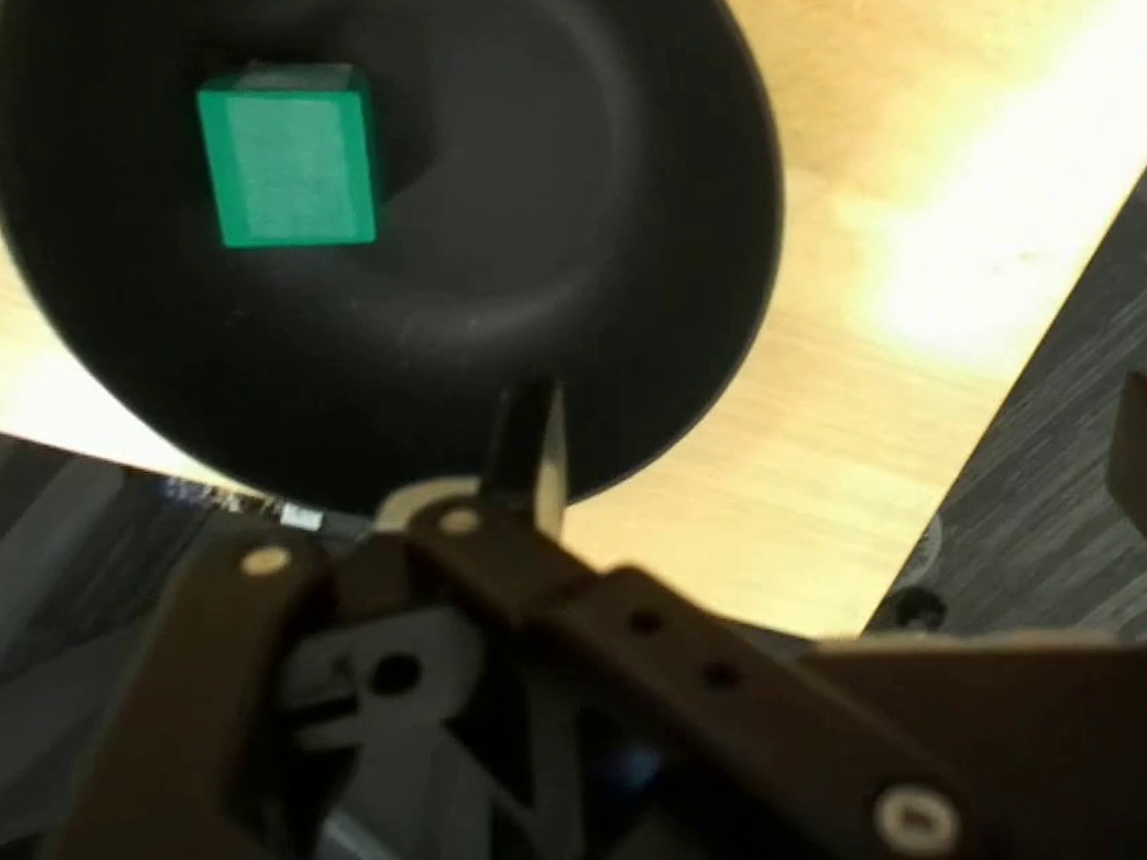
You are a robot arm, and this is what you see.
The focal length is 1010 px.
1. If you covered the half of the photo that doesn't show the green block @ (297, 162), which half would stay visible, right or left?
Left.
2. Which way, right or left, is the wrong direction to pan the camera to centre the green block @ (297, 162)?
Right.
